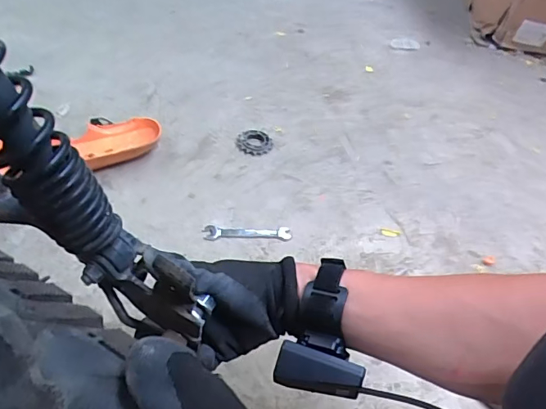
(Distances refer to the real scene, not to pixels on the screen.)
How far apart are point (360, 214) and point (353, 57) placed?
539 millimetres

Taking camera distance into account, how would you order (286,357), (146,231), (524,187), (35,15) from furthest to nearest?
(35,15) > (524,187) > (146,231) > (286,357)

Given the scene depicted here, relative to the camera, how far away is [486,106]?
3.413 feet

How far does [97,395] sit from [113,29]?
123.6cm

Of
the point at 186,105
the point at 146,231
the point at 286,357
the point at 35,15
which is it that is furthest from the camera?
the point at 35,15

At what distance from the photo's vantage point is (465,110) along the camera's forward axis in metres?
1.019

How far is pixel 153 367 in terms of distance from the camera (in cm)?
15.5

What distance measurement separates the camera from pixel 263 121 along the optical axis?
0.913 metres

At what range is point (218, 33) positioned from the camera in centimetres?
112.4

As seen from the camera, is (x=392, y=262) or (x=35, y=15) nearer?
(x=392, y=262)

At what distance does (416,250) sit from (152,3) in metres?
1.037

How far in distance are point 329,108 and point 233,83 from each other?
0.217 meters

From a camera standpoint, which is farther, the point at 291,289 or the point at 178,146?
the point at 178,146

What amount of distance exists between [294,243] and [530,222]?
0.414 m

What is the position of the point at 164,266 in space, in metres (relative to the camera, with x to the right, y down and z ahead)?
(-0.075, 0.043, 0.320)

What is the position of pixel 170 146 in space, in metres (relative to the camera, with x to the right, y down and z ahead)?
(-0.187, -0.107, 0.844)

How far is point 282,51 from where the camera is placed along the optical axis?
3.776 feet

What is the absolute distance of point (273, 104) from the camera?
960mm

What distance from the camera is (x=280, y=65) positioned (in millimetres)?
1098

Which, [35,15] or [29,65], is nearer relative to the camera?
[29,65]

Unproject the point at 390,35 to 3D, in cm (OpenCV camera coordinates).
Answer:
(30.9, -44.7, 122.3)

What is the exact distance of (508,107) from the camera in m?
1.046

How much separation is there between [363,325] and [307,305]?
0.047 m
